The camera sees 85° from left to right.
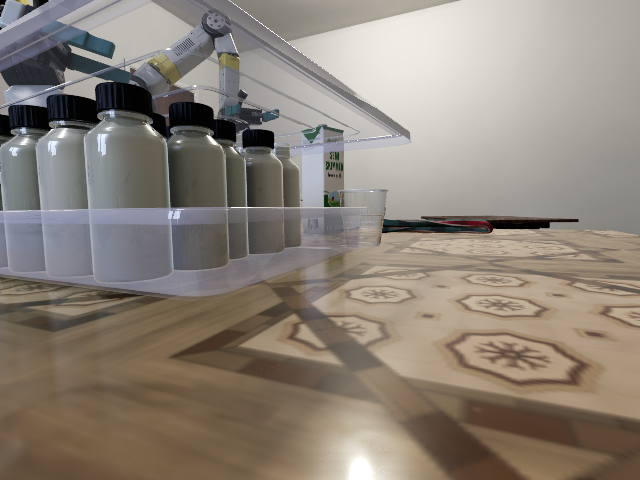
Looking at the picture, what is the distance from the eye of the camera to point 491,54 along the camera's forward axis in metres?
3.31

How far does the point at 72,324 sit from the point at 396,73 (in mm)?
4060

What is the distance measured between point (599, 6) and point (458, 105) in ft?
4.23

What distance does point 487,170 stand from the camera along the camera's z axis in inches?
134.37

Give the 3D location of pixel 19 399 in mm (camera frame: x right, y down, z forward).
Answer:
(-86, 46, 100)

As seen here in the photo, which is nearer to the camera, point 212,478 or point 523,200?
point 212,478

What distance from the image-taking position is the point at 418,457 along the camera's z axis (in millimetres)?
75

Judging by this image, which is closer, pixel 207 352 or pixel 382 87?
pixel 207 352

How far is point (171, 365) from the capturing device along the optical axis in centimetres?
12.0

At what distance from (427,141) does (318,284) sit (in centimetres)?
370.3

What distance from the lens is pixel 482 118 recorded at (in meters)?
3.39

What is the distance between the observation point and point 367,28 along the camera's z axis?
3.77 metres

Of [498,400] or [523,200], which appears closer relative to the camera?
[498,400]

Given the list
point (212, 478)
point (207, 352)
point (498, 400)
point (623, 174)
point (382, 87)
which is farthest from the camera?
point (382, 87)

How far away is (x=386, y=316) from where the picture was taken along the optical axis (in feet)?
0.56

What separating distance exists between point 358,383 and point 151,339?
0.297 feet

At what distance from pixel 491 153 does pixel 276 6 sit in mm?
2560

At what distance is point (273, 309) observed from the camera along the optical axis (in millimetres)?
186

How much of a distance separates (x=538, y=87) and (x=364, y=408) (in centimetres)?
394.6

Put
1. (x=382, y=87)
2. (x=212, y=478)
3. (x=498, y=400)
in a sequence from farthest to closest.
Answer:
(x=382, y=87) > (x=498, y=400) > (x=212, y=478)

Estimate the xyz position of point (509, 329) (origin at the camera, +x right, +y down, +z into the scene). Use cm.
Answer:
(8.2, 3.9, 15.2)

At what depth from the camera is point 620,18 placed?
2911 millimetres

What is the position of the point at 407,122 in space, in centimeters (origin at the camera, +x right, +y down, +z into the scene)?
(92.4, -124.1, 368.2)
